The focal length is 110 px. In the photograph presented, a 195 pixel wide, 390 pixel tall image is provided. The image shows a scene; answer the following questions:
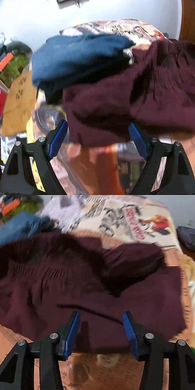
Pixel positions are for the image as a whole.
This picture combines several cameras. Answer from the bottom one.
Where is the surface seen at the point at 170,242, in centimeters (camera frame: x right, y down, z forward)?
(28.6, -19.5, 34.1)

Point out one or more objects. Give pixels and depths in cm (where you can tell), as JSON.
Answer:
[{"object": "printed bedspread", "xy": [131, 219], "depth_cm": 41.5}, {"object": "dark bag", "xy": [192, 238]}]

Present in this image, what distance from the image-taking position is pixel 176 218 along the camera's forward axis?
3.104ft

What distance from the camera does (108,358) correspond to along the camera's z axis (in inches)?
5.55

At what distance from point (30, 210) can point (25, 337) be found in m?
1.828

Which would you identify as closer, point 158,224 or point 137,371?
point 137,371

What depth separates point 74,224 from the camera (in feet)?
1.243

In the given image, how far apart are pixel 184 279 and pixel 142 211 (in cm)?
44.3

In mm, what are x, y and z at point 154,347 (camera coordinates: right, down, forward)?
(39, 38, 63)

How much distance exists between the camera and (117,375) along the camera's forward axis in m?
0.126

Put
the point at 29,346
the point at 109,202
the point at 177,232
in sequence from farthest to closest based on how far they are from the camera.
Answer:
the point at 177,232, the point at 109,202, the point at 29,346

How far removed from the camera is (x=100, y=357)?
0.470ft

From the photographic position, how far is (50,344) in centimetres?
6.9

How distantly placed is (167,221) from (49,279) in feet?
1.948

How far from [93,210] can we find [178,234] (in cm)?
116.5

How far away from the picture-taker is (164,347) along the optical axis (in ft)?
0.215

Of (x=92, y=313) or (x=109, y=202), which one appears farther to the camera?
(x=109, y=202)

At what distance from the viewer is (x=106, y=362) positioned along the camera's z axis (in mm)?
138
